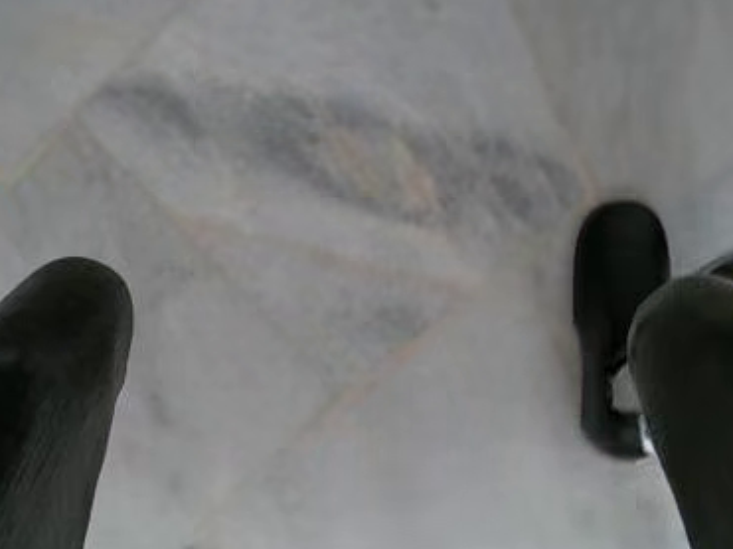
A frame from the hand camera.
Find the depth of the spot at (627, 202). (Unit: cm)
It's roughly 61.4cm from the lens.
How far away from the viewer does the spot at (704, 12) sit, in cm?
60.5cm from the camera.
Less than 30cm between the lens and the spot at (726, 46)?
No.
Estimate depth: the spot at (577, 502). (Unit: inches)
The camera is 24.9in from the spot at (577, 502).
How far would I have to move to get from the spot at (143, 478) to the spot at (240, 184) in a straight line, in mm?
Estimated: 256mm.
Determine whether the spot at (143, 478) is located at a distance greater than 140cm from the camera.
No.
